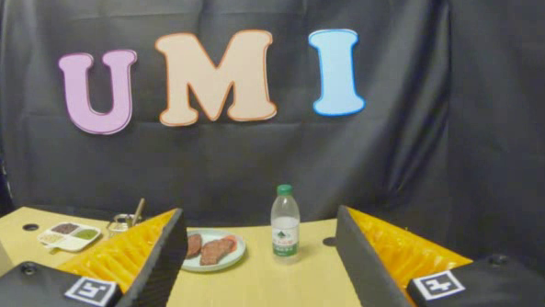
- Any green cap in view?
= Yes
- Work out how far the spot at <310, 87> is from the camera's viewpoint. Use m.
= 0.880
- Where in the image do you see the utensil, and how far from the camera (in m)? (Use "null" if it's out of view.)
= <140, 208>, 0.722 m
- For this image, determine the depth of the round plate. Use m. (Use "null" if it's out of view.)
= 0.692
